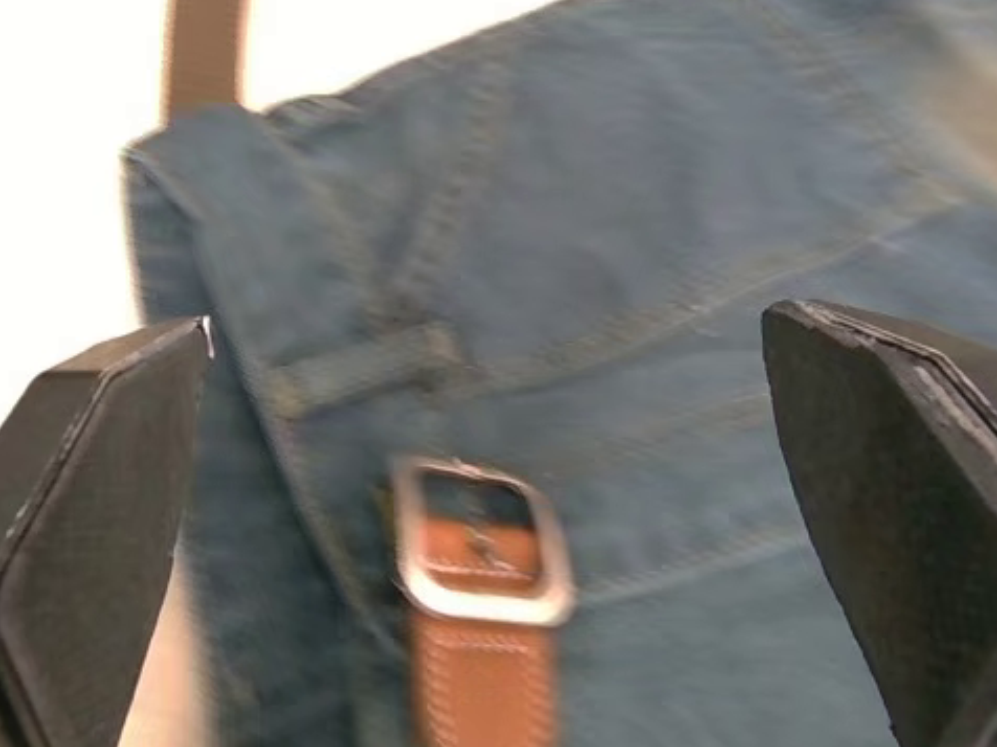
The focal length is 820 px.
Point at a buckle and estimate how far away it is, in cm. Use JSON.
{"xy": [547, 605], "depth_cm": 19.0}
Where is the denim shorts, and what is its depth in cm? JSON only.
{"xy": [505, 254], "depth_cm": 26.1}
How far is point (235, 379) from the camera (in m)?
0.240
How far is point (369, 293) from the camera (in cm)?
25.5
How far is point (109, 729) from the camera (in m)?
0.073
